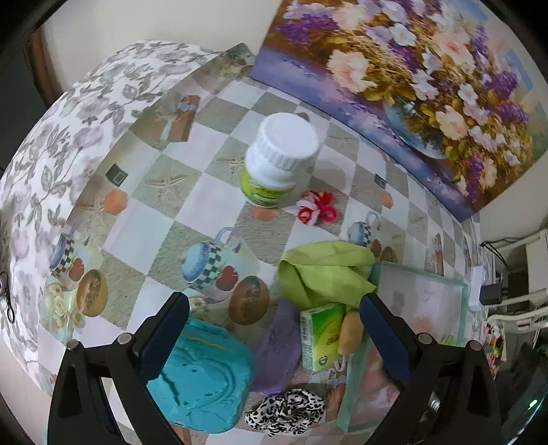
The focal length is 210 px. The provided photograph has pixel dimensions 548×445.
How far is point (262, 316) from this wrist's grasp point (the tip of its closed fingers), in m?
0.094

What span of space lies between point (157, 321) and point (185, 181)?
18.0 cm

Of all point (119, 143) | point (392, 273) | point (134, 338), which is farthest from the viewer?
point (392, 273)

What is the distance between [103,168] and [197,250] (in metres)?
0.151

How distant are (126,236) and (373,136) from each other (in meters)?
0.409

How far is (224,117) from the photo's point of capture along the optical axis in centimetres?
26.1

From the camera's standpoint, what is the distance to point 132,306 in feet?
0.557

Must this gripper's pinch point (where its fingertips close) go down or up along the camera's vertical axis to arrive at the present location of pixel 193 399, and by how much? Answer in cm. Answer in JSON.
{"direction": "down", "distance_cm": 7.0}

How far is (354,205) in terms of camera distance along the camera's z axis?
0.279 metres

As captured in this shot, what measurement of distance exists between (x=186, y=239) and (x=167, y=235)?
2.2cm

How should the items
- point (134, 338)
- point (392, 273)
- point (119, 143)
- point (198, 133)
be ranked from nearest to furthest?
point (134, 338) < point (119, 143) < point (198, 133) < point (392, 273)

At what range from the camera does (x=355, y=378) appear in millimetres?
205

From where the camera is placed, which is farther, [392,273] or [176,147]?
[392,273]

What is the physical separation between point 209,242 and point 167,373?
5.52 inches

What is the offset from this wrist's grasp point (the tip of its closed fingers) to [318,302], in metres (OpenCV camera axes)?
(0.049, 0.037, 0.083)

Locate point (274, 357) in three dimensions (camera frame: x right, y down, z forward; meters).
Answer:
(0.002, 0.115, 0.174)

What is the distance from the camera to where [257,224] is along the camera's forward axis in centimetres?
23.4

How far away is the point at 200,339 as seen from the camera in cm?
11.4

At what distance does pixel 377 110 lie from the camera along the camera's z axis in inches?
11.07

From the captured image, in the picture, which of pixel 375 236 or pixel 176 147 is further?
pixel 375 236

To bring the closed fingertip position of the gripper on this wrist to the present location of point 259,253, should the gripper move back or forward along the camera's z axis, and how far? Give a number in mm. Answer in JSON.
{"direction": "forward", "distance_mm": 96}

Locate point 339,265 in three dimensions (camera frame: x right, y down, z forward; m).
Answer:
(0.066, 0.030, 0.199)

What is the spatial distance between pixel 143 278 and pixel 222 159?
0.543ft

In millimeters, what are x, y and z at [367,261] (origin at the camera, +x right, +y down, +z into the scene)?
(97, 27, 201)

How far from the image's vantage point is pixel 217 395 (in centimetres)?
10.2

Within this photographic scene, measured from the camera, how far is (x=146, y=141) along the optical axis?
8.21 inches

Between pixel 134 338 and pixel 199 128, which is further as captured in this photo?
pixel 199 128
